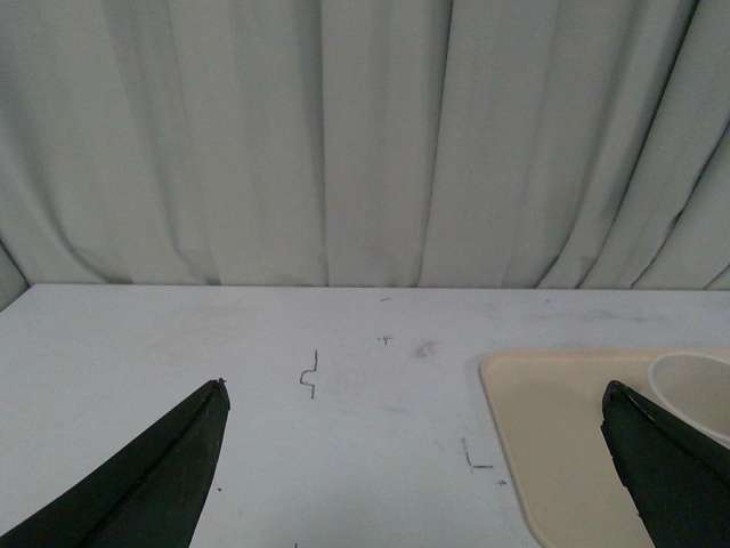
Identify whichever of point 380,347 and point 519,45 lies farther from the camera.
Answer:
Given point 380,347 and point 519,45, the farther one from the lens is point 380,347.
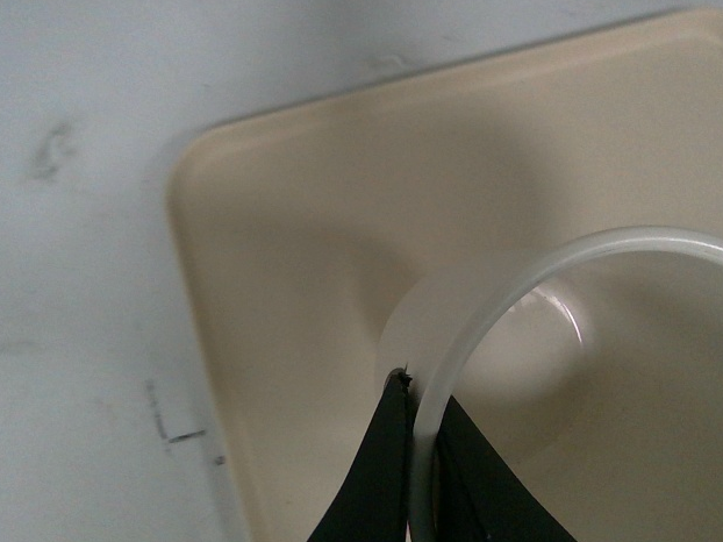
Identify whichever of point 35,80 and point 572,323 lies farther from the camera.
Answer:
Given point 35,80 and point 572,323, the farther one from the lens is point 35,80.
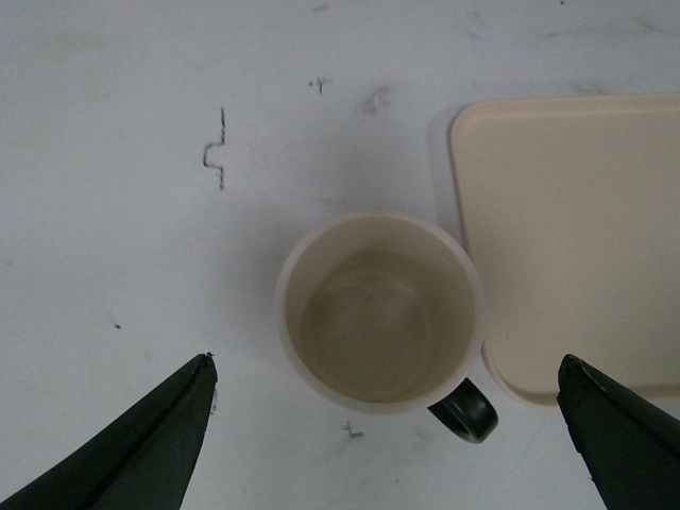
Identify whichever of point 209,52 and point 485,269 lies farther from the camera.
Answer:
Given point 209,52 and point 485,269, the farther one from the lens is point 209,52.
